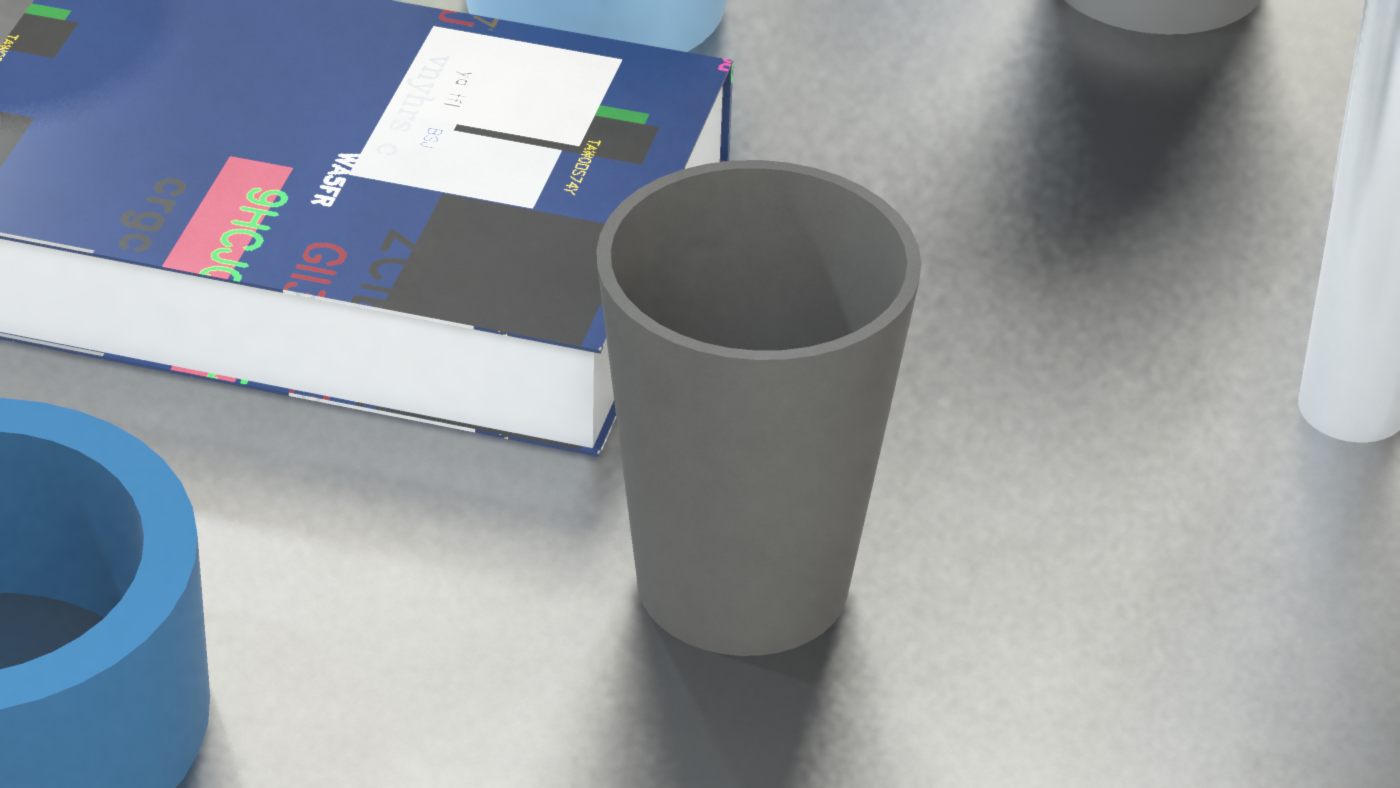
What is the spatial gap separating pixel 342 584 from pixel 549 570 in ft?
0.154

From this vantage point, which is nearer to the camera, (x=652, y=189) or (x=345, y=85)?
(x=652, y=189)

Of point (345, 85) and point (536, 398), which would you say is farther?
point (345, 85)

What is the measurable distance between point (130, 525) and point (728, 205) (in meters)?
0.147

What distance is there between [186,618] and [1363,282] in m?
0.284

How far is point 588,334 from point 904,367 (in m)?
0.089

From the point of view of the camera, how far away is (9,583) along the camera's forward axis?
32.70 inches

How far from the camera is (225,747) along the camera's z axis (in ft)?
2.617

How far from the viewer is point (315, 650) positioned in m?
0.821

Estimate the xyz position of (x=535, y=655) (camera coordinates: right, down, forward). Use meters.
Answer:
(-0.037, 0.058, 0.822)

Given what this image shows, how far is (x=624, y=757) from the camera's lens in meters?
0.799

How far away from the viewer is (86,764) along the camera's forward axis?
2.486 ft

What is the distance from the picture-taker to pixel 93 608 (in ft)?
2.716

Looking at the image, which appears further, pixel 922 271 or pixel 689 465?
pixel 922 271

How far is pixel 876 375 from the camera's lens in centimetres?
77.5

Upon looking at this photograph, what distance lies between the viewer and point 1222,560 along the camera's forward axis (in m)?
0.853

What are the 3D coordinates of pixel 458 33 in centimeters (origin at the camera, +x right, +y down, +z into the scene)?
(-6.2, -9.2, 95.0)

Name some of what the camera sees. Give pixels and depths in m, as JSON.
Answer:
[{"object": "cup", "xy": [751, 425], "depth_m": 0.770}]
